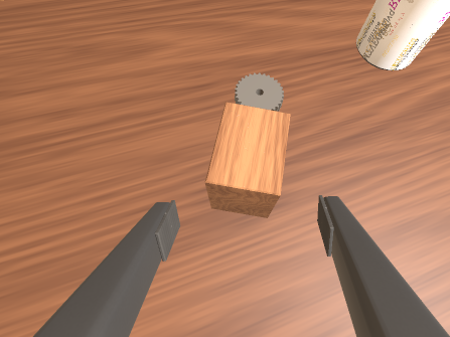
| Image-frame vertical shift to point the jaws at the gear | up |
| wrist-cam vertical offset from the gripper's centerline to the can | up: 8.6 cm |
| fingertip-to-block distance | 4.3 cm |
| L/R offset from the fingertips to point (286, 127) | right: 2.3 cm |
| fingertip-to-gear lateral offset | right: 0.6 cm |
